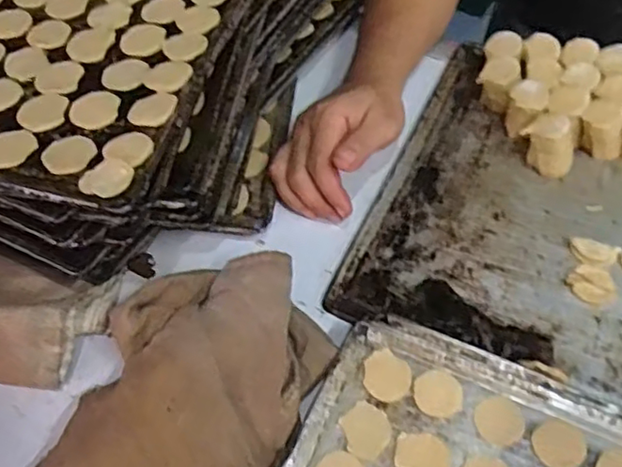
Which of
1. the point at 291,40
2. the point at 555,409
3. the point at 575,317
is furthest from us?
the point at 291,40

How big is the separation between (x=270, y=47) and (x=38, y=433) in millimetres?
363

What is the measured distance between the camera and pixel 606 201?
1.713 ft

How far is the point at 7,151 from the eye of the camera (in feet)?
1.313

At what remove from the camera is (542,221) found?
51.0cm

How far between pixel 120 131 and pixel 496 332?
298 mm

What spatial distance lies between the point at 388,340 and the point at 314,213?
13.5 cm

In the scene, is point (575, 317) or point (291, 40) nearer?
point (575, 317)

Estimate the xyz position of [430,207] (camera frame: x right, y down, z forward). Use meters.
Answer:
(0.098, -0.020, 0.520)

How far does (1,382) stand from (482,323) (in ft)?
1.153

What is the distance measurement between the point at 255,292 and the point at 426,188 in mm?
196

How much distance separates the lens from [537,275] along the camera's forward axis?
18.88 inches

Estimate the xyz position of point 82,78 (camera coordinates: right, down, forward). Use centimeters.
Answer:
(-16.6, -11.0, 45.1)

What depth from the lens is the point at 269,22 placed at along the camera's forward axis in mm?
540

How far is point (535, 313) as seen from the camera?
0.458m

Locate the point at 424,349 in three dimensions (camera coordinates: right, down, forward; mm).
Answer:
(76, 80, 417)

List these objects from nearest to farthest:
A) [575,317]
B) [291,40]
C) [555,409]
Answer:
[555,409], [575,317], [291,40]

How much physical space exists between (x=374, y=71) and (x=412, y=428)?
11.98 inches

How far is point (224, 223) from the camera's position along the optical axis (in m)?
0.495

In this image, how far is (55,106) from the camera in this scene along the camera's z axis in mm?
430

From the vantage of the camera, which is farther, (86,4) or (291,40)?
(291,40)

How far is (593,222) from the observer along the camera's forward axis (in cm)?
50.9

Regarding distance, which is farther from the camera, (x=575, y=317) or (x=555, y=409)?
(x=575, y=317)
